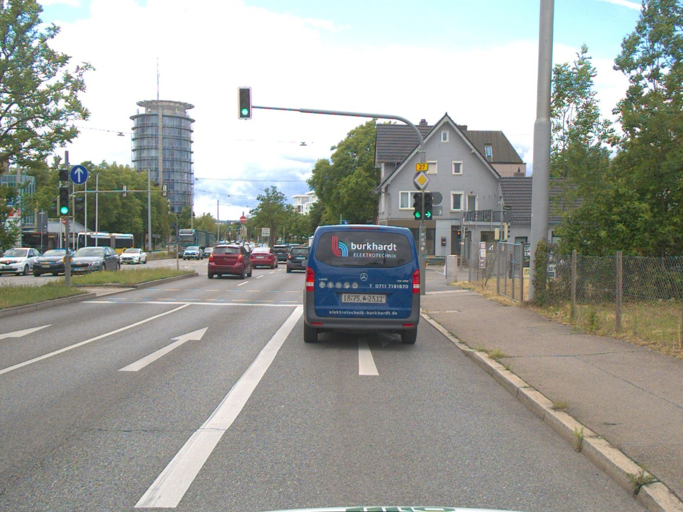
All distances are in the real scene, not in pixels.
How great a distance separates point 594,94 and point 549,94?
1.01m

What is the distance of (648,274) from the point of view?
1550 centimetres

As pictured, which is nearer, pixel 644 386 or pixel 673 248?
pixel 644 386

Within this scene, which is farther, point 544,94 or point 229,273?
point 229,273

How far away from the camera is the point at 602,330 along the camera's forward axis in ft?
37.6

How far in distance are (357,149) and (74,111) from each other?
59.4 meters

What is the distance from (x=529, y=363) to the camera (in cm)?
862

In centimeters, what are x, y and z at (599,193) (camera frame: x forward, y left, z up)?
(1541, -583, 135)

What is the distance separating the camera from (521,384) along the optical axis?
295 inches

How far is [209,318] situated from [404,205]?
44058mm

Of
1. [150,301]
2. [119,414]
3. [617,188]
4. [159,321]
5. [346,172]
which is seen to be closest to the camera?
[119,414]

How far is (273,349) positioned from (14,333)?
16.3 feet

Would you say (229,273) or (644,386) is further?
(229,273)

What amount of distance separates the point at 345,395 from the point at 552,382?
7.38 ft

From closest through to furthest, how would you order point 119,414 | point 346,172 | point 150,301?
point 119,414 → point 150,301 → point 346,172

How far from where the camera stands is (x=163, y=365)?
8992 mm

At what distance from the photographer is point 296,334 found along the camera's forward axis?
12575 millimetres

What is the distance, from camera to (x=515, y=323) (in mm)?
13370

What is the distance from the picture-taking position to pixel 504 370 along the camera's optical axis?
8230mm

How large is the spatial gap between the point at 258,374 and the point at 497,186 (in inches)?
2052

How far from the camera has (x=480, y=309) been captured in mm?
16577

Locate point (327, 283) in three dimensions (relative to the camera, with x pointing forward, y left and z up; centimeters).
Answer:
(1024, 21, -39)

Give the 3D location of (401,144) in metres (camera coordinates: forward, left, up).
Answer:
(61.73, -5.39, 9.56)
